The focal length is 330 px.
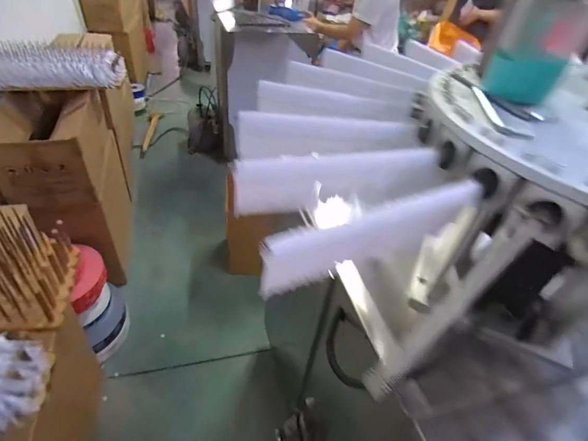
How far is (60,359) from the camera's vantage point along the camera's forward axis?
949mm

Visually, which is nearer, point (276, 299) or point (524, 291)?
point (524, 291)

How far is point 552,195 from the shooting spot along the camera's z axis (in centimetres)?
28.7

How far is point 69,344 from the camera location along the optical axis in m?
0.97

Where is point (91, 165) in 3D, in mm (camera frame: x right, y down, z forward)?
(-804, -216, 1245)

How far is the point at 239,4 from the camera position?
1.95 metres

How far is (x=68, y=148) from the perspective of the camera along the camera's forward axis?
1.14 m

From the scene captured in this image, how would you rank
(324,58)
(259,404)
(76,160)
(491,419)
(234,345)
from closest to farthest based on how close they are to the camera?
(491,419), (324,58), (76,160), (259,404), (234,345)

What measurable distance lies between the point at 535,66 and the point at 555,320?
1.216 feet

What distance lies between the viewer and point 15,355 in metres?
0.46

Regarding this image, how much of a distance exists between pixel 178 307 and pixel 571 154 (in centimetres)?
147.8

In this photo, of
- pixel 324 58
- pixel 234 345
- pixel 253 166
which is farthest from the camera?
pixel 234 345

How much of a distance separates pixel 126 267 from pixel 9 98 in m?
0.87

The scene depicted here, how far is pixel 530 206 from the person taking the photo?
300mm

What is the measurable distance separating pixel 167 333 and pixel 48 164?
2.740 ft

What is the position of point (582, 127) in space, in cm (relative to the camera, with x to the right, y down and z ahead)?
(29.1, -9.5, 36.5)

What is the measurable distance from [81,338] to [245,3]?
1889 millimetres

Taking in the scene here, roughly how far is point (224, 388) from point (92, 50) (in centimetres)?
152.6

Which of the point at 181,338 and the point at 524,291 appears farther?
the point at 181,338

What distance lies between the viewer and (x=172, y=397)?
4.341 ft

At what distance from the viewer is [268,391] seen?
1.31m

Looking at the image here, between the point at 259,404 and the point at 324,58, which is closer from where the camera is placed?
the point at 324,58

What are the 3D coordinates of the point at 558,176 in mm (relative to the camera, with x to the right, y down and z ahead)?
(209, -35, 285)
